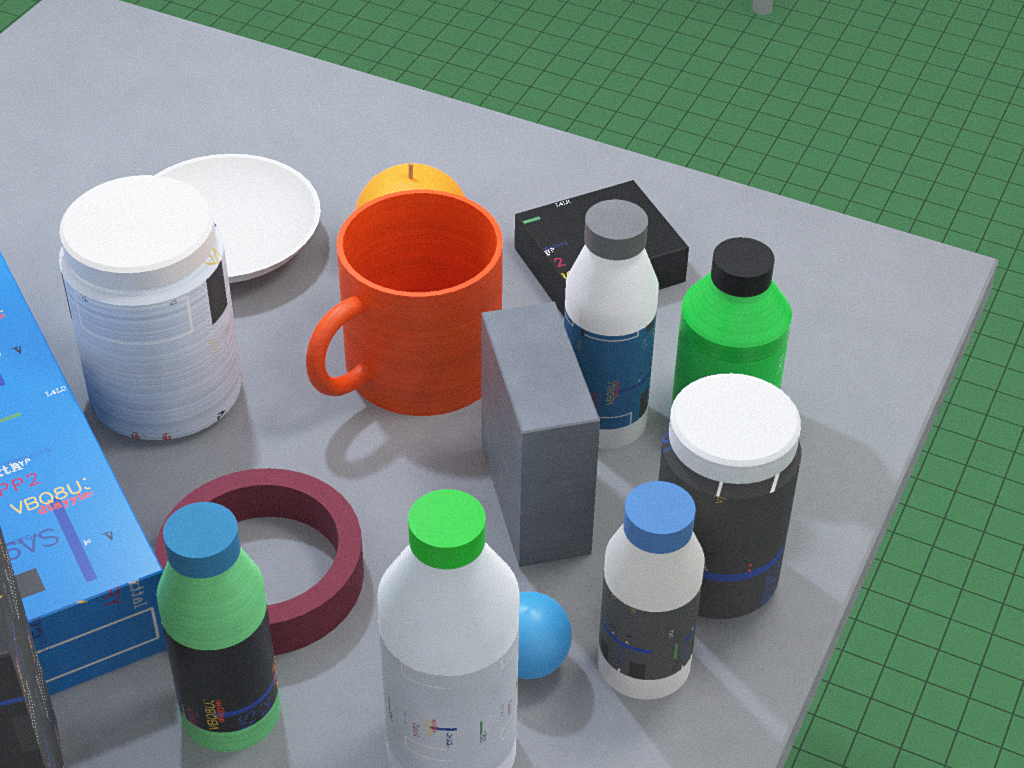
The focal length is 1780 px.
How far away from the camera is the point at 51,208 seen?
1.068 metres

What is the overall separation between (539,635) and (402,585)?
0.379 feet

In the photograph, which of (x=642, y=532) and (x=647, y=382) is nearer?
(x=642, y=532)

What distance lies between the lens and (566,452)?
82.3 centimetres

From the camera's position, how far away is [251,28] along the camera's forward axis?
8.083 ft

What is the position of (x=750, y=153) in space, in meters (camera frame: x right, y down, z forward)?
(0.304, -0.294, 2.274)

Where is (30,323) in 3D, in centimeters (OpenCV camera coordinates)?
(-24.7, -3.1, 91.4)

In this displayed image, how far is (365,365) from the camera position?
36.88 inches

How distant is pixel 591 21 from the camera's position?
8.154ft

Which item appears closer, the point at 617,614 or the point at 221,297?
the point at 617,614

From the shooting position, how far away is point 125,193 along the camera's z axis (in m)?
0.888

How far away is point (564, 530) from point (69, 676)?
241 mm

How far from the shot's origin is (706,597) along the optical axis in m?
0.836

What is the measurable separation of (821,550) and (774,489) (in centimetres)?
10.8

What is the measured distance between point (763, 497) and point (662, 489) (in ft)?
0.170

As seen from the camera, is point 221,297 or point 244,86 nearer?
point 221,297

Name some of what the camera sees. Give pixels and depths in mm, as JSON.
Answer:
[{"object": "bottle", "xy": [651, 593], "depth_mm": 766}, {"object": "mug", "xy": [412, 330], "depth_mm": 904}]

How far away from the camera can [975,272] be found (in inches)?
40.77
